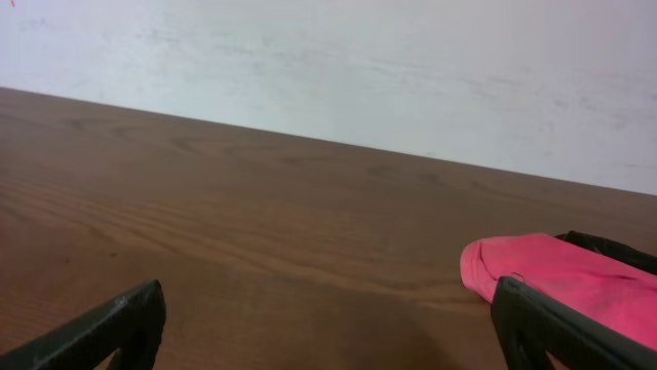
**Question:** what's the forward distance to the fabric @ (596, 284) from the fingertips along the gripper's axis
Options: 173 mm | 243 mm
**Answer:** 173 mm

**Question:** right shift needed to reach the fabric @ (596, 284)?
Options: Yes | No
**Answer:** Yes

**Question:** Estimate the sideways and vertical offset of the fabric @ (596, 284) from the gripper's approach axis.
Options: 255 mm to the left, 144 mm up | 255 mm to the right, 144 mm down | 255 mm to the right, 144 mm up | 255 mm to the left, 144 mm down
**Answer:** 255 mm to the right, 144 mm down

